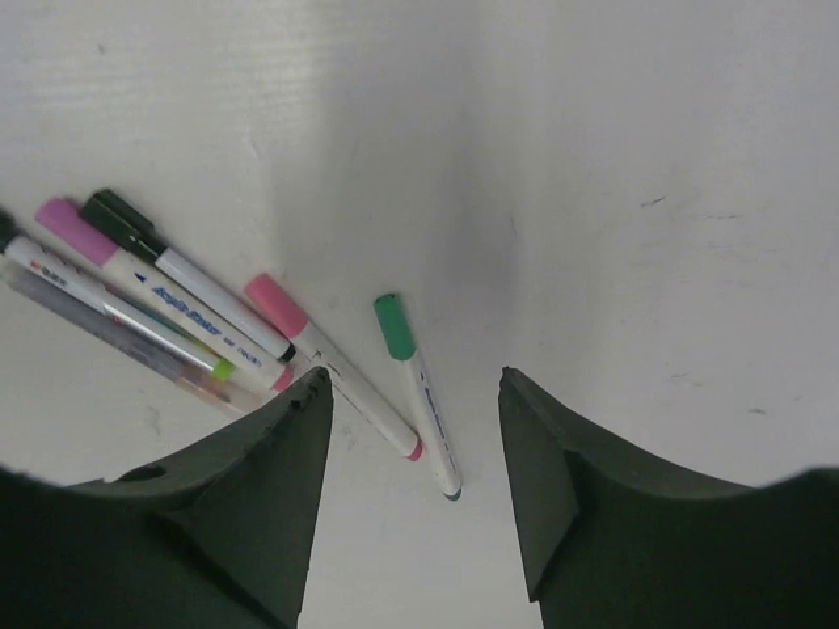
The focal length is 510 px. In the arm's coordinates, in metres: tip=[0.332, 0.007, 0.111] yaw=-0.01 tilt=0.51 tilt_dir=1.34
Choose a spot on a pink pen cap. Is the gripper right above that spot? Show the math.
Pink pen cap: pixel (57, 215)
Spot straight below the gripper: (393, 278)
Error right in the picture ≈ -0.134 m
Error up in the picture ≈ 0.035 m
Picture right, in the arm's axes = (cos(yaw), sin(yaw)) = (cos(-0.01), sin(-0.01)) = (1.000, -0.010)
Picture up, in the arm's axes = (-sin(yaw), cos(yaw)) = (0.010, 1.000)
Move = error right × picture right + error up × picture up = -0.134 × (1.000, -0.010) + 0.035 × (0.010, 1.000) = (-0.134, 0.036) m
Goal = tip + move = (0.332, 0.007) + (-0.134, 0.036) = (0.198, 0.043) m
Distance to move = √((-0.134)² + 0.036²) = 0.139 m
Lined up (within 0.02 m)? 0.139 ≥ 0.02, so no
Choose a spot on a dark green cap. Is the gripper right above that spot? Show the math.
Dark green cap: pixel (106, 210)
Spot straight below the gripper: (393, 278)
Error right in the picture ≈ -0.114 m
Error up in the picture ≈ 0.036 m
Picture right, in the arm's axes = (cos(yaw), sin(yaw)) = (cos(-0.01), sin(-0.01)) = (1.000, -0.010)
Picture up, in the arm's axes = (-sin(yaw), cos(yaw)) = (0.010, 1.000)
Move = error right × picture right + error up × picture up = -0.114 × (1.000, -0.010) + 0.036 × (0.010, 1.000) = (-0.114, 0.037) m
Goal = tip + move = (0.332, 0.007) + (-0.114, 0.037) = (0.218, 0.044) m
Distance to move = √((-0.114)² + 0.037²) = 0.120 m
Lined up (within 0.02 m)? 0.120 ≥ 0.02, so no
